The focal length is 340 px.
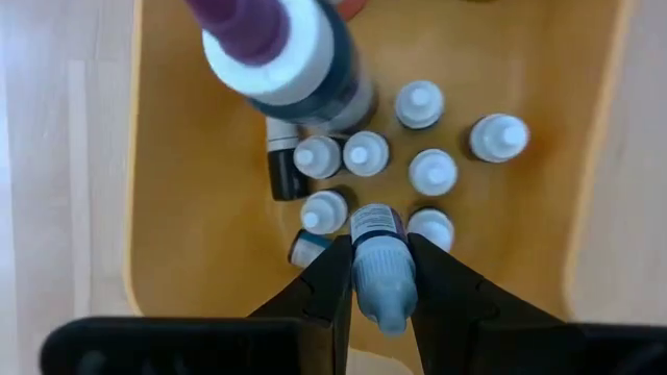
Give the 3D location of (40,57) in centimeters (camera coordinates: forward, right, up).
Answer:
(21.4, -19.1, 8.6)

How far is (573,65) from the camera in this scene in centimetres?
13.6

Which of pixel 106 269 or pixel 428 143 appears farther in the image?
pixel 106 269

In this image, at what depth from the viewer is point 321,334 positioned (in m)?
0.054

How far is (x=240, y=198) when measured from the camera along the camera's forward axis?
0.161 meters

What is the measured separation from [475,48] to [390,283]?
5.43 inches

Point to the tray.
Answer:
[171,208]

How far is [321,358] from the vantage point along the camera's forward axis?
54 millimetres

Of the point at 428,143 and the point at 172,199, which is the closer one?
the point at 172,199

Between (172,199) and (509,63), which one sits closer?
(172,199)

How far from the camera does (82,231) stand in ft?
0.713

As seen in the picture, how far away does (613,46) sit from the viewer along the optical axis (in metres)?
0.117

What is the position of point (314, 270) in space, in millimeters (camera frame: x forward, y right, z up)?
(79, -5, -19)

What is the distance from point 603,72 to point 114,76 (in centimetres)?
25.1

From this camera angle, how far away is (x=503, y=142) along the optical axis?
0.405ft

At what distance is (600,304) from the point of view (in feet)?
0.532

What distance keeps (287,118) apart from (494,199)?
0.118 meters

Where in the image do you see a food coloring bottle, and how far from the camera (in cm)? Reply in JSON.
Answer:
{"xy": [380, 264], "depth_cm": 8.3}

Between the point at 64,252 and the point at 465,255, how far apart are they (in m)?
0.252
